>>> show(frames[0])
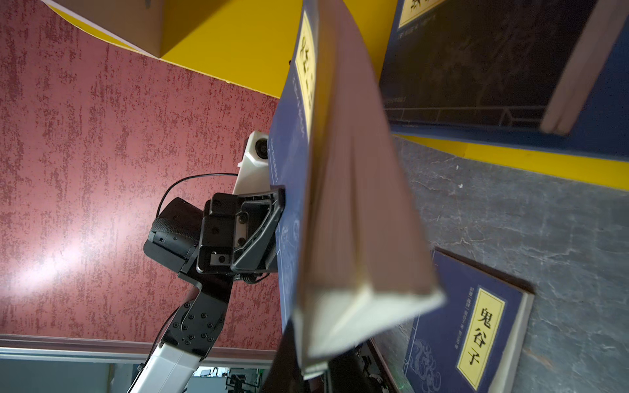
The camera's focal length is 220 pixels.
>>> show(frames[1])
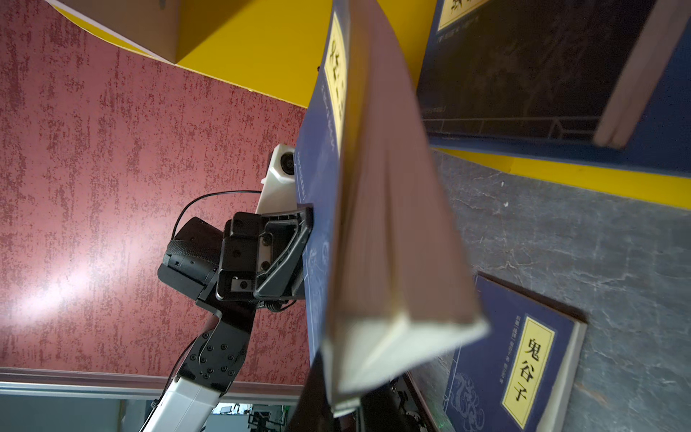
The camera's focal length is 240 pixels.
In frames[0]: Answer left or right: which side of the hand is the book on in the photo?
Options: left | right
right
